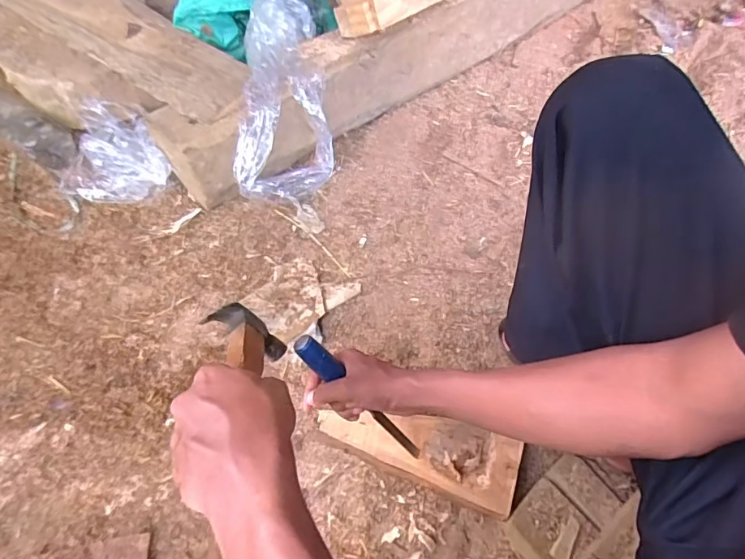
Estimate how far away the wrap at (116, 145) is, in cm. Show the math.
Edge pixels: (61, 175), (171, 175)
True size ~ 19.8 cm
Size in the image = 171 - 61 = 110 px
Focal length ~ 480 px
Depth = focal length * true size / size in the image = 480 * 19.8 / 110 = 86.4 cm
